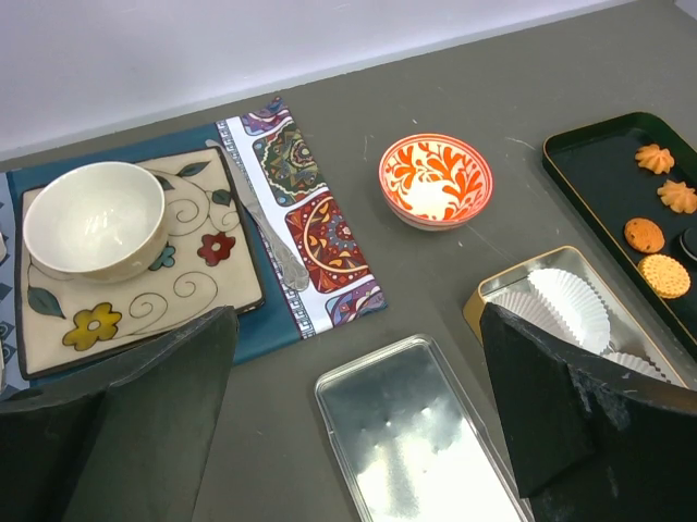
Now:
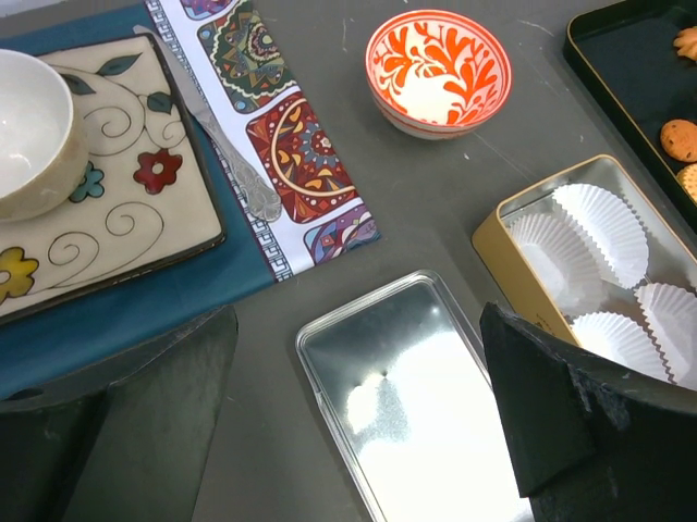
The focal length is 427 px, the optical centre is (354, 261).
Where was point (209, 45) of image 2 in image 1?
[261, 154]
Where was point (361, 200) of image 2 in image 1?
[372, 276]
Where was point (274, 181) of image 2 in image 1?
[305, 259]
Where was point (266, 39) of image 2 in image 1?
[304, 151]
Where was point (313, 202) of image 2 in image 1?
[334, 277]
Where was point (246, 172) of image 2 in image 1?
[283, 251]
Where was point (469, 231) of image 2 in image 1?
[461, 304]
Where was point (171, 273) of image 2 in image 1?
hidden
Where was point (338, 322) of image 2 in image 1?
[349, 374]
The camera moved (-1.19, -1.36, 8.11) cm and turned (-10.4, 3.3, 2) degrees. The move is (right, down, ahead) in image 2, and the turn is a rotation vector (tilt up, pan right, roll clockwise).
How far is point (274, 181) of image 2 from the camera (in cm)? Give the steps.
Same point in image 1: (305, 259)
Lens distortion: small
With the camera's turn undone = (305, 259) rotated by (10.4, -3.3, -2) degrees = (277, 182)
Shift in x = 277 - 274 = 3 px, too small to triangulate
Estimated depth ~ 34.2 cm
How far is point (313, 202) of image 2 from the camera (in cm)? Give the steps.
Same point in image 1: (334, 277)
Lens distortion: small
With the camera's turn undone = (334, 277) rotated by (10.4, -3.3, -2) degrees = (308, 200)
Shift in x = 308 - 313 = -5 px, too small to triangulate
Estimated depth ~ 33.5 cm
